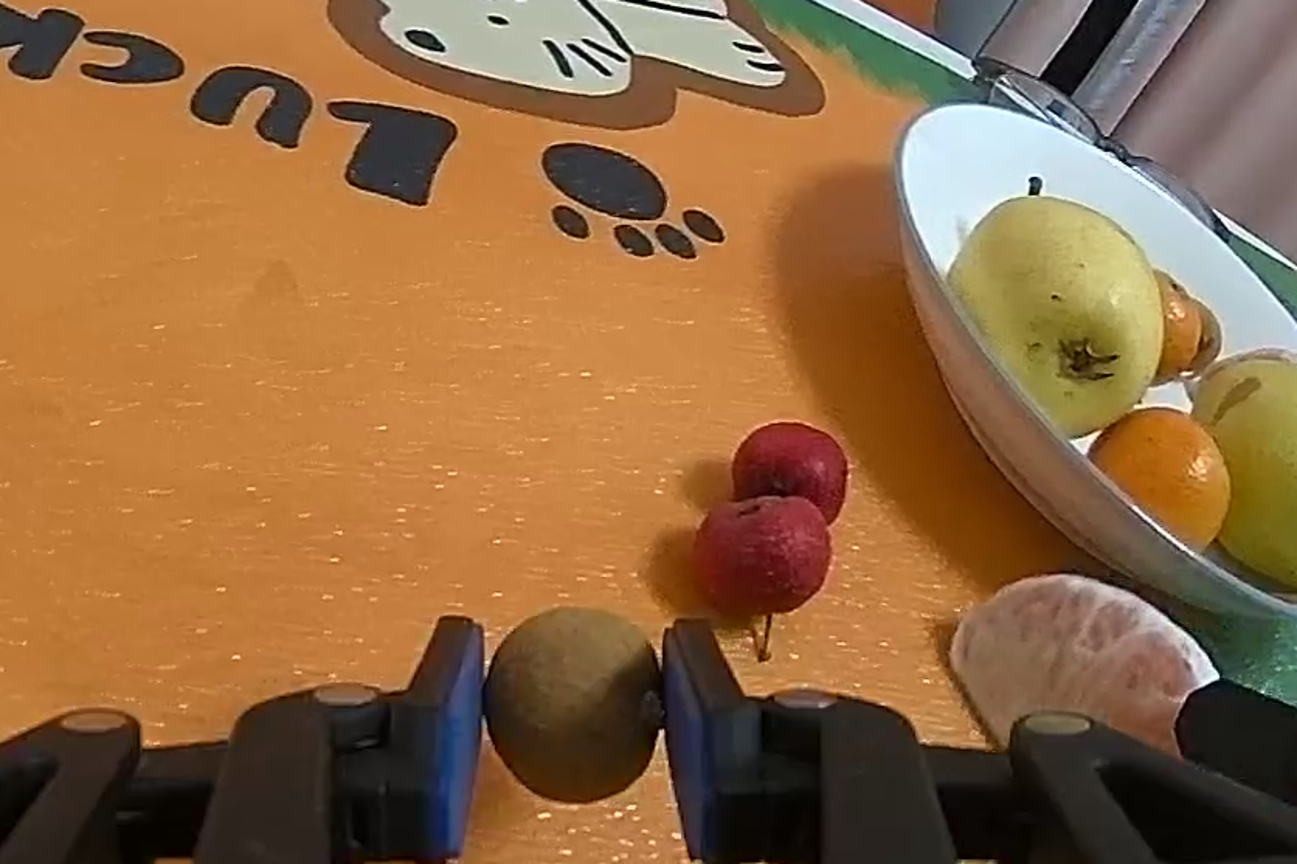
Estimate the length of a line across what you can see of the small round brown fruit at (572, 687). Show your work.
Physical size ≈ 2.5 cm
Opposite edges: (572, 607), (572, 802)
Size in pixels = 802 - 607 = 195 px
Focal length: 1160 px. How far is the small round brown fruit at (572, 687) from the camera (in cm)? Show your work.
Distance = focal length · physical size / size in pixels = 1160 · 2.5 / 195 = 14.9 cm
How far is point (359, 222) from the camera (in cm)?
26.5
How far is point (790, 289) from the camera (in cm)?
31.7
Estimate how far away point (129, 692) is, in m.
0.168
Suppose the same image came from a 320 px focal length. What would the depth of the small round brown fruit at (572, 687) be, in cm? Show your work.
Distance = focal length · physical size / size in pixels = 320 · 2.5 / 195 = 4.1 cm
